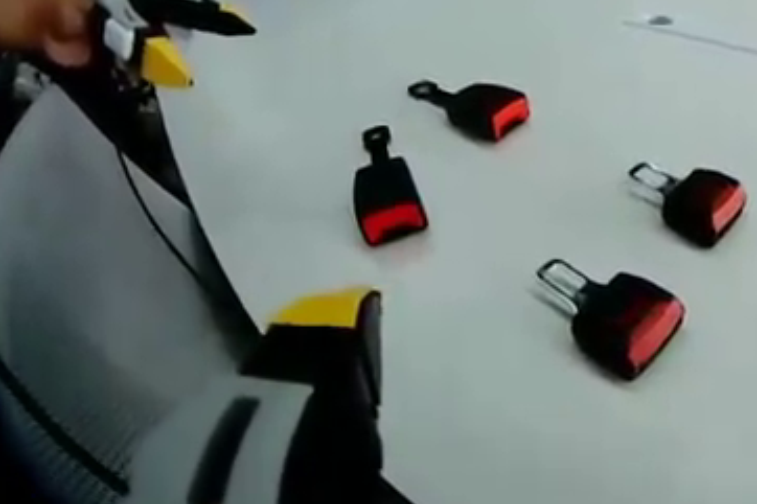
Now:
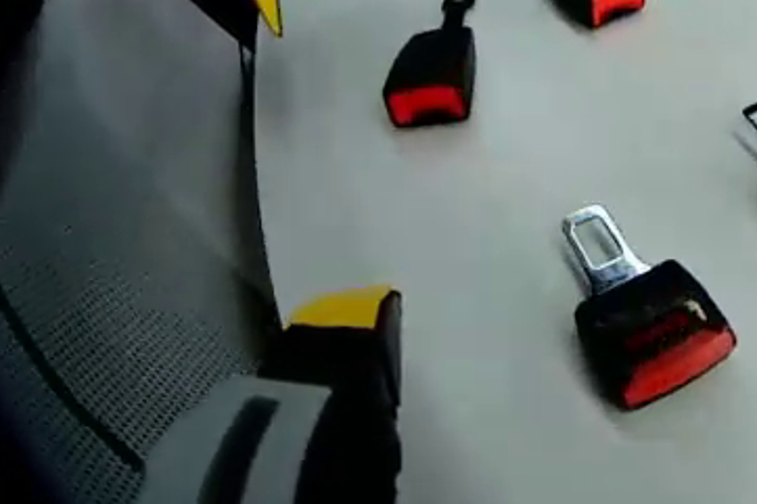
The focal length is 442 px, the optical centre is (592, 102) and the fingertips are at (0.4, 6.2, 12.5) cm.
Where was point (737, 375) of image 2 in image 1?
[690, 331]
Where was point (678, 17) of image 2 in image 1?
[557, 123]
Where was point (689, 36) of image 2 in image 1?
[569, 134]
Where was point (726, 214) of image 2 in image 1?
[638, 240]
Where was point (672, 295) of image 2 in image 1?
[630, 289]
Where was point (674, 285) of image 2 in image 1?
[632, 286]
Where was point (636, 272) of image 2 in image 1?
[602, 287]
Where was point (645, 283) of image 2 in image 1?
[611, 291]
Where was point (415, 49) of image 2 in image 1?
[363, 181]
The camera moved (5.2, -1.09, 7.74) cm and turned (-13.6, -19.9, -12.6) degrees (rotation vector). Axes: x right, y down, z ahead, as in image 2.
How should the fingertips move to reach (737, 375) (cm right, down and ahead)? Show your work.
Match in image 1: (690, 331)
Lens distortion: too large to triangulate
Depth by eye ≈ 14.3 cm
Right of the camera ≈ 5.7 cm
Down from the camera ≈ 10.7 cm
Offset = (right, down, depth) − fingertips = (5.7, 10.7, 14.3) − (0.4, 6.2, 12.5) = (5.3, 4.5, 1.8) cm
If I closed now, would that point be between the fingertips? no
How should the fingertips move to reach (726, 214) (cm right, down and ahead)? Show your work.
Match in image 1: (638, 240)
Lens distortion: too large to triangulate
Depth by eye ≈ 19.9 cm
Right of the camera ≈ 6.4 cm
Down from the camera ≈ 5.3 cm
Offset = (right, down, depth) − fingertips = (6.4, 5.3, 19.9) − (0.4, 6.2, 12.5) = (6.0, -0.9, 7.4) cm
If I closed now, would that point be between the fingertips? no
